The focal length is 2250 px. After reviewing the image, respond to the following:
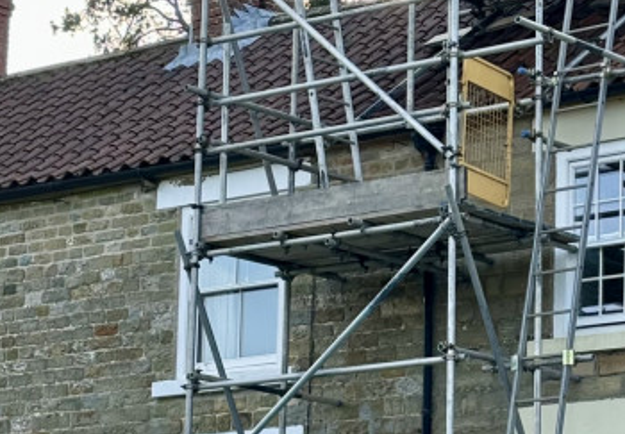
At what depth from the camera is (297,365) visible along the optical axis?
1906cm

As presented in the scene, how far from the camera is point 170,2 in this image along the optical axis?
3565 cm

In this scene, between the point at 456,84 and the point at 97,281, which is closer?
the point at 456,84

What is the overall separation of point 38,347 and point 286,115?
4.01 m

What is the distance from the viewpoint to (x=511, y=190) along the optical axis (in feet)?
59.1

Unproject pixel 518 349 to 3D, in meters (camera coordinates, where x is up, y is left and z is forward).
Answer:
(-0.99, -1.55, 16.84)

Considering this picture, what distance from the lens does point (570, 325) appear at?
1659 centimetres

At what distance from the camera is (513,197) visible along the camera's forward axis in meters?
18.0

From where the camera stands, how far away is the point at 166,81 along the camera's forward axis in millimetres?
22737

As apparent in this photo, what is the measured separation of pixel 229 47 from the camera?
1969cm

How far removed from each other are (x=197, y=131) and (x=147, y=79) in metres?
4.08

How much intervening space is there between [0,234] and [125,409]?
2502 mm

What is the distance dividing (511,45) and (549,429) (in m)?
3.00

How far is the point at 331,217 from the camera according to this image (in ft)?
56.1

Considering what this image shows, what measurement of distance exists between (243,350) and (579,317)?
3.52 m

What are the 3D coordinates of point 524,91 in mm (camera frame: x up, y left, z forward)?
(1013, -1712, 18147)

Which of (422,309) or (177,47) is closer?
(422,309)

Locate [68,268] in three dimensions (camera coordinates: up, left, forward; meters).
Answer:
(-0.48, 2.26, 21.04)

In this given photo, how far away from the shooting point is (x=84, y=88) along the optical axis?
2360 centimetres

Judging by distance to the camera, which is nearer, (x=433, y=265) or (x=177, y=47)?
(x=433, y=265)

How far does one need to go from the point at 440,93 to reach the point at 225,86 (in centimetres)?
179
